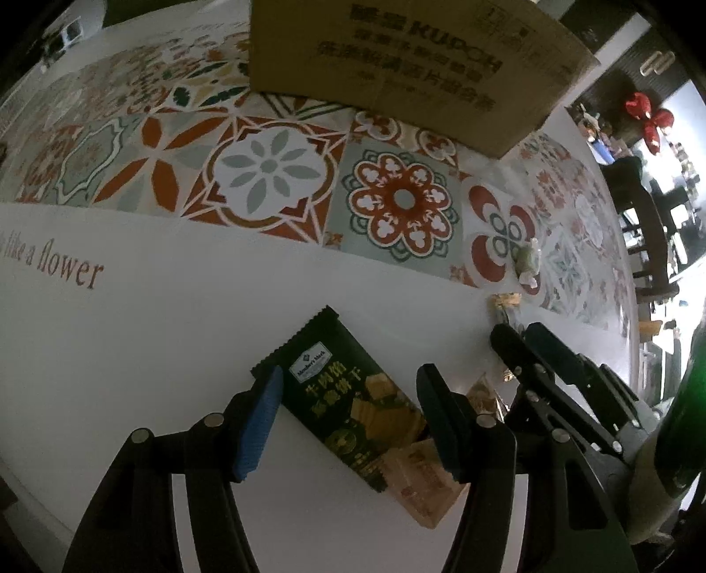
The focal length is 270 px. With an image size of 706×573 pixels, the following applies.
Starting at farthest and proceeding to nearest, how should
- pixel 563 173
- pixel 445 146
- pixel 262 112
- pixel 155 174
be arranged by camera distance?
pixel 563 173
pixel 445 146
pixel 262 112
pixel 155 174

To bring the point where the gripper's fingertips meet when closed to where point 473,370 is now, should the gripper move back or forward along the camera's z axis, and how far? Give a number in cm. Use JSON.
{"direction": "forward", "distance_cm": 2.1}

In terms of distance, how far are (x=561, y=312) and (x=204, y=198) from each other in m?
0.286

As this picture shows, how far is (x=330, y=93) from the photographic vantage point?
165mm

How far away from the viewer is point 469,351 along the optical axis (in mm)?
154

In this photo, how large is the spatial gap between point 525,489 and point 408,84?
1.058ft

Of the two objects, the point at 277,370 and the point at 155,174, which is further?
the point at 155,174

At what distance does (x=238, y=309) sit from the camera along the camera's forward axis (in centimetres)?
13.1

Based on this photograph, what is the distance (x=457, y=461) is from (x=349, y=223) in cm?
13.3

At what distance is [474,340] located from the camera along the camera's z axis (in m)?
0.156

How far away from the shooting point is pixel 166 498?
1.92 inches

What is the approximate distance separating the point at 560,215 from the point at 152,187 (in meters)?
0.368

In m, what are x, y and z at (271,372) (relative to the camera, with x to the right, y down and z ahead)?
(-0.032, 0.030, 0.106)

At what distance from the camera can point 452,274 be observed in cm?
16.3

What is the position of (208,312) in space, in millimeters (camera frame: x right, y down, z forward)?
(-73, 7, 127)

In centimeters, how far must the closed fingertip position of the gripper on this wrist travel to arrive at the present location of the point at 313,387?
2.0

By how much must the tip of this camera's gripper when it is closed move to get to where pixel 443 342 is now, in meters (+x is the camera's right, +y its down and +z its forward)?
(0.055, -0.010, 0.021)

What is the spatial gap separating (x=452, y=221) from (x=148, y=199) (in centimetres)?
20.6

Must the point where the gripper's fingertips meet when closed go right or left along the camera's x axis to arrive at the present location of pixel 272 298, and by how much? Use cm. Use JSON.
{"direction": "left", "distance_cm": 4.0}

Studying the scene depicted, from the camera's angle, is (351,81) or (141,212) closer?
(141,212)

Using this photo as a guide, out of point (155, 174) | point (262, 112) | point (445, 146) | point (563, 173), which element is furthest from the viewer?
point (563, 173)

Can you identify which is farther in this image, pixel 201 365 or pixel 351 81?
pixel 351 81

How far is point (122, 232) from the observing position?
12.3cm

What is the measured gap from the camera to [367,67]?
0.451ft

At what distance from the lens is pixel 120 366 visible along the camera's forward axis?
10.8cm

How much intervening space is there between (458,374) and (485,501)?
0.110 m

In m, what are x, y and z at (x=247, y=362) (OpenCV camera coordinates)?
(-0.051, 0.031, 0.126)
